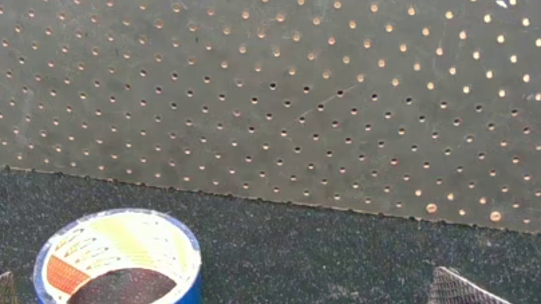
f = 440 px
Input: Compute the depth of point (118, 94) in camera coordinates. (Unit: mm) Answer in JSON.
Output: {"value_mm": 346}
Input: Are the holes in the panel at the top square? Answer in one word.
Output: Round
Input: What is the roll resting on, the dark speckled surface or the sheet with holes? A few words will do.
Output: The dark speckled surface
Input: What distance is the tape roll seen at (118, 291) from the camera at (mm)? Answer in JSON.
Output: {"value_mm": 282}
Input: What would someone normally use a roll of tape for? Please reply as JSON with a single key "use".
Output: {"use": "sticking, sealing or masking things"}
Input: What distance is point (176, 165) from the camera at (mm)? Answer in JSON.
Output: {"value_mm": 370}
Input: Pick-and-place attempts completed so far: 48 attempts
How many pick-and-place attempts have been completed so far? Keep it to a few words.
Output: 48 attempts
